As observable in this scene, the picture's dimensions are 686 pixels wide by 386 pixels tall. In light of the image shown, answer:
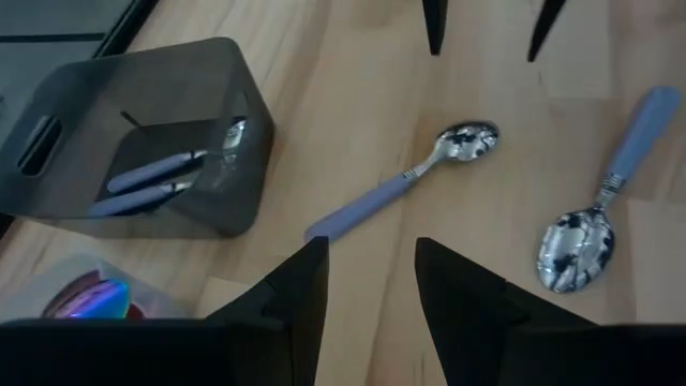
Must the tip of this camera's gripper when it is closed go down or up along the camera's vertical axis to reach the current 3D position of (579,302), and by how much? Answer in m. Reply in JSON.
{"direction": "down", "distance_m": 0.043}

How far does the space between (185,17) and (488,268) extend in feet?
1.51

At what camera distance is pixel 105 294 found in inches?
7.38

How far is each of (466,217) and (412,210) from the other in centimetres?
3.8

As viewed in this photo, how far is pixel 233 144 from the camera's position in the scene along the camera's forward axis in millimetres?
247

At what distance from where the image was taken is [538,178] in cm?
23.8

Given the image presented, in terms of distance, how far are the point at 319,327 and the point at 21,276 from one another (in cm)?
37.1

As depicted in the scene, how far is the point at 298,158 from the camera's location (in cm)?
29.7

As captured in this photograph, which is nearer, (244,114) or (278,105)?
(244,114)

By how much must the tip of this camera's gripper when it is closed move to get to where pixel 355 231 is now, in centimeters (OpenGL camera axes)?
(-0.3, -0.6, -14.5)

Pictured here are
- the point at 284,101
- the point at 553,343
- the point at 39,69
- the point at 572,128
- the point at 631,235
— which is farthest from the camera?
the point at 39,69

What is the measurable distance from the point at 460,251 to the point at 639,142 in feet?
0.46

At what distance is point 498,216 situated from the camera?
0.768 ft

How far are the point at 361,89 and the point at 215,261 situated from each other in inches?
7.56

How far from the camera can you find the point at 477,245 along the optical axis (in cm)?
22.9

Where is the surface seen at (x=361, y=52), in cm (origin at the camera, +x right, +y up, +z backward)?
(1.6, 13.9, -33.4)

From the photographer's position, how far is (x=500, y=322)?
60 millimetres

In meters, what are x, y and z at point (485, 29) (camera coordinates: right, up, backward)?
(0.125, 0.150, -0.309)

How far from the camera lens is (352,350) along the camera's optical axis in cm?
22.0

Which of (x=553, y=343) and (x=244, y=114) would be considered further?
(x=244, y=114)

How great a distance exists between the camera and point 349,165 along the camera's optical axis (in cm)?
28.1

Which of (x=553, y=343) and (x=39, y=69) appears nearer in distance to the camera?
(x=553, y=343)

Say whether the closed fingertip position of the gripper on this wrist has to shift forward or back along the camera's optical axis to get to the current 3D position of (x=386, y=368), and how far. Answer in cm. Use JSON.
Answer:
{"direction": "forward", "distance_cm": 10.1}

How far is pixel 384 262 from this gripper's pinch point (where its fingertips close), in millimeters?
134

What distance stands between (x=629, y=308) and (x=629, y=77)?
0.559 feet

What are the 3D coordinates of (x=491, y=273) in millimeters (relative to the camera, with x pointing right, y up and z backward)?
(33, -18, -79)

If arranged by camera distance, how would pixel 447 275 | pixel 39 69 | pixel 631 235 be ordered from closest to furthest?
pixel 447 275 → pixel 631 235 → pixel 39 69
